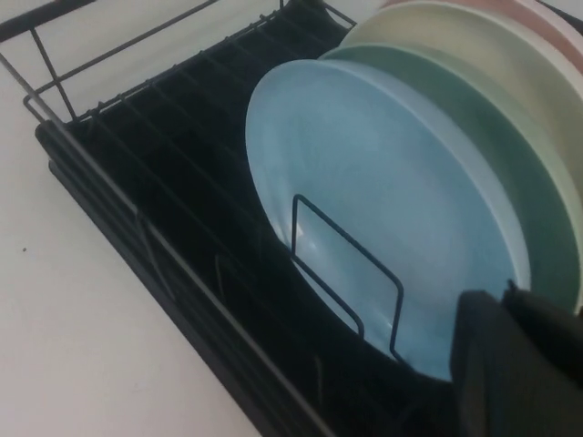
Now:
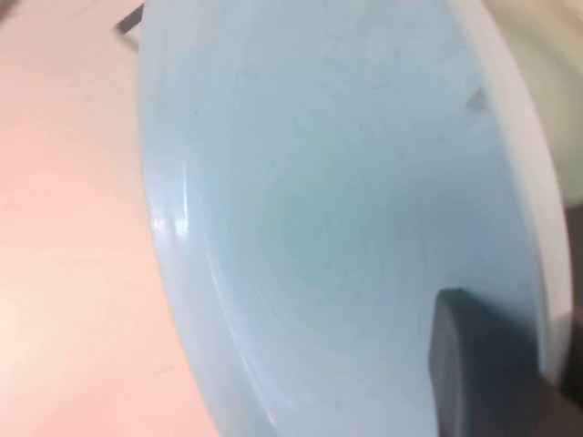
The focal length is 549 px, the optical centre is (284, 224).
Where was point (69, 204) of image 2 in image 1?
out of view
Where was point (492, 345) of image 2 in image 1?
on the gripper
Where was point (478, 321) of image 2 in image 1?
on the gripper
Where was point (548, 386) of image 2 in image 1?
on the gripper
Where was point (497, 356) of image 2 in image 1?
on the gripper
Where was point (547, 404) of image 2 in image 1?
on the gripper
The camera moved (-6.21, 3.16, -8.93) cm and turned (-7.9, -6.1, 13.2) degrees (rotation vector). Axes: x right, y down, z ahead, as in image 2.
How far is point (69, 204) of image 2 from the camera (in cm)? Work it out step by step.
Same point in image 1: out of view, so can't triangulate
Estimated depth: about 51.6 cm
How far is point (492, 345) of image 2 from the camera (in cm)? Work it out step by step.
Same point in image 1: it moves with the camera, so can't triangulate
Estimated depth: about 8.9 cm
